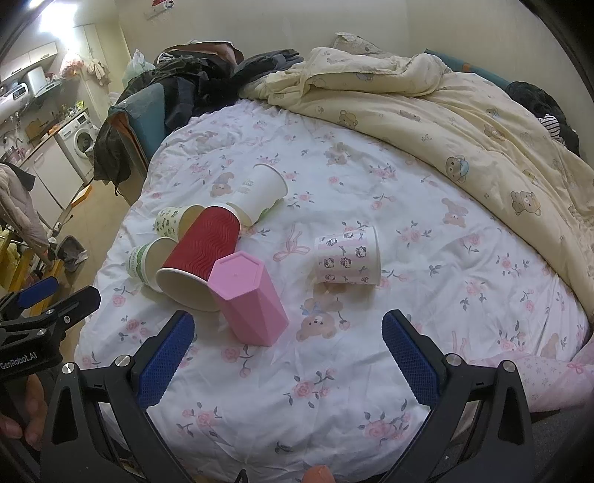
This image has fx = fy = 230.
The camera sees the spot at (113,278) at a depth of 286mm.
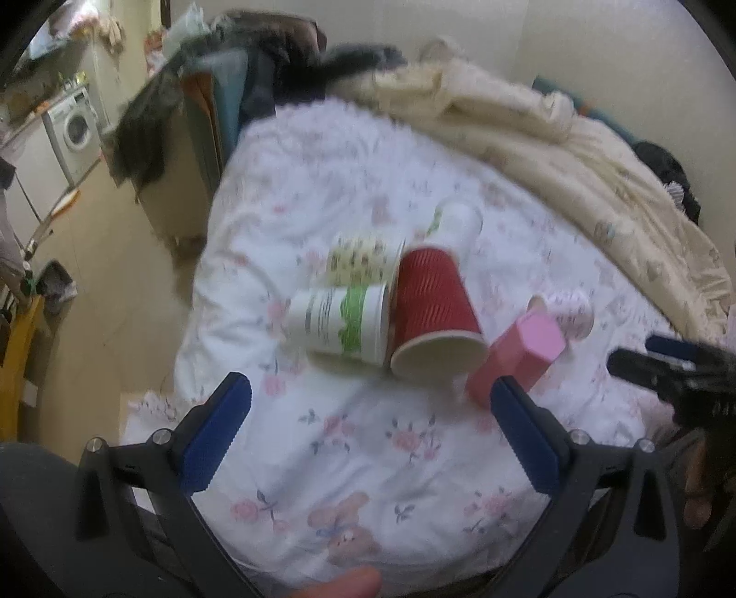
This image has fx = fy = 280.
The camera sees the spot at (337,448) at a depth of 207mm.
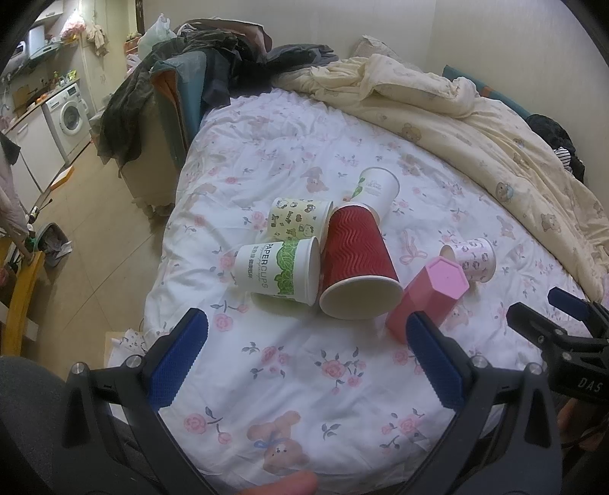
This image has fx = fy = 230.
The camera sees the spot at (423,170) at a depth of 463mm.
